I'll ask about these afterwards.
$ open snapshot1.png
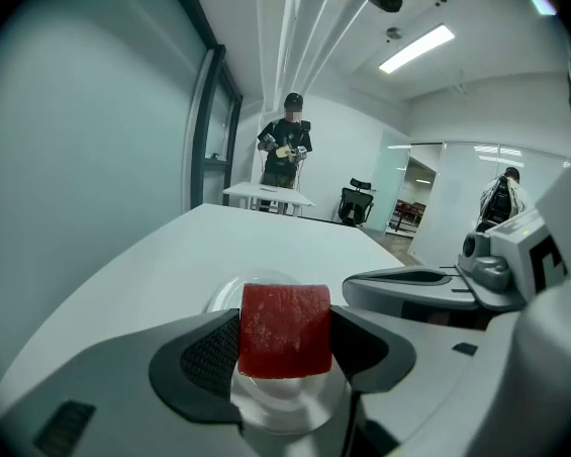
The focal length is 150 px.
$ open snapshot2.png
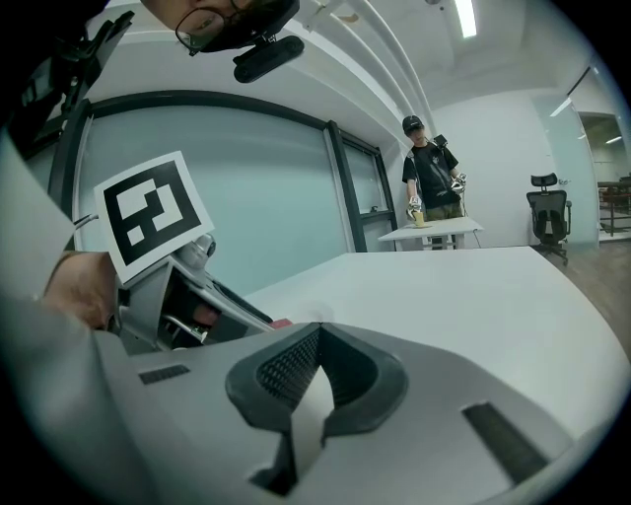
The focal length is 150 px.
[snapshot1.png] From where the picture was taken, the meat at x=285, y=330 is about 0.08 meters away.
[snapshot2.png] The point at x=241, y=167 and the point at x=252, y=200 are 0.19 meters apart.
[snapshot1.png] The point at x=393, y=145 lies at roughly 2.82 meters from the camera.
